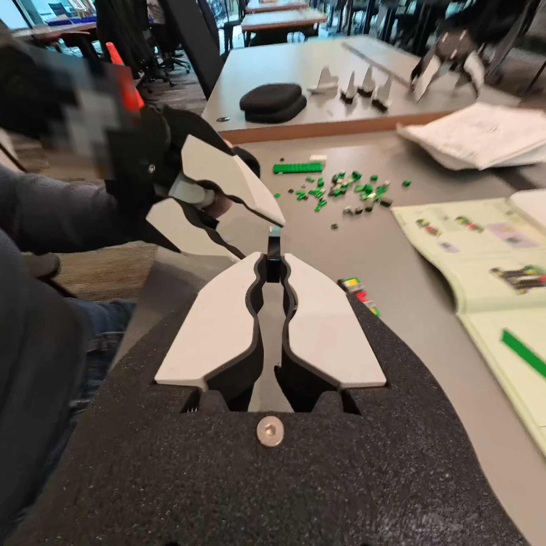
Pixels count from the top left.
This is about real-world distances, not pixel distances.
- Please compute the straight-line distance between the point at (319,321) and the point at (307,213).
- 31.4 cm
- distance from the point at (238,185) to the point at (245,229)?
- 20.9 cm
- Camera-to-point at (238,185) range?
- 15.0 cm
